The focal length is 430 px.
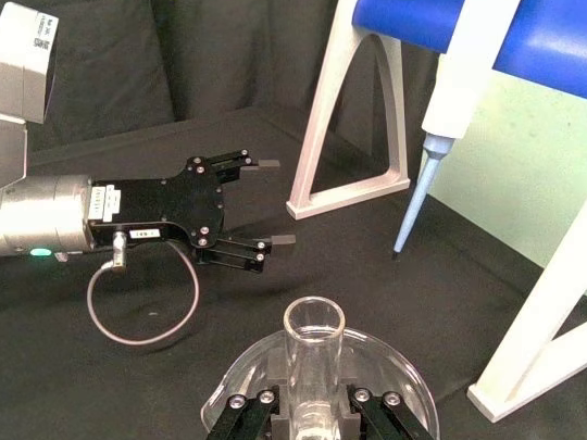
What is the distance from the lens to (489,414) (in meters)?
0.301

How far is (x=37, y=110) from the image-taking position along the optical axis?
209mm

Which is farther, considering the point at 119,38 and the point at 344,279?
the point at 119,38

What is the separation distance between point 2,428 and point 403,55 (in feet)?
2.586

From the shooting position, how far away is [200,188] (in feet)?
1.080

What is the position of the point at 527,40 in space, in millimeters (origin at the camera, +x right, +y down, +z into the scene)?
(140, -108, 262)

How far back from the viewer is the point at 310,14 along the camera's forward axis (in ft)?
2.352

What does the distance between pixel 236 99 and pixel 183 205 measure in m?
0.496

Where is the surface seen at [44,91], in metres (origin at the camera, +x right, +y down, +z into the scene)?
(-0.120, -0.062, 0.201)

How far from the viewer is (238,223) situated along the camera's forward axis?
0.491m

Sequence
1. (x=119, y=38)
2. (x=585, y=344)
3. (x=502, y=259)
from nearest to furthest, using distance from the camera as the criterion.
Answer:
(x=585, y=344), (x=502, y=259), (x=119, y=38)

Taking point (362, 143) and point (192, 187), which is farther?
point (362, 143)

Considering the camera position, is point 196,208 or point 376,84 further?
point 376,84

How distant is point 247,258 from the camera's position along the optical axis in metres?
0.313

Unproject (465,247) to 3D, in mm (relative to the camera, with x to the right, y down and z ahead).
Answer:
(181, 29, 457)

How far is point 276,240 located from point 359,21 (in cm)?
22.3

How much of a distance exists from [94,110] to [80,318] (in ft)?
1.321

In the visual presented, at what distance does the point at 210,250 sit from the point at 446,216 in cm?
30.7

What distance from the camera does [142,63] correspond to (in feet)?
2.130

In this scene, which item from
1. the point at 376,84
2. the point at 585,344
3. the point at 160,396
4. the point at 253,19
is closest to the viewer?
the point at 160,396

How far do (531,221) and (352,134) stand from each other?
36.5 centimetres

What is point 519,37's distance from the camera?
0.873 feet

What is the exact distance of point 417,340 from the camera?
36.1cm
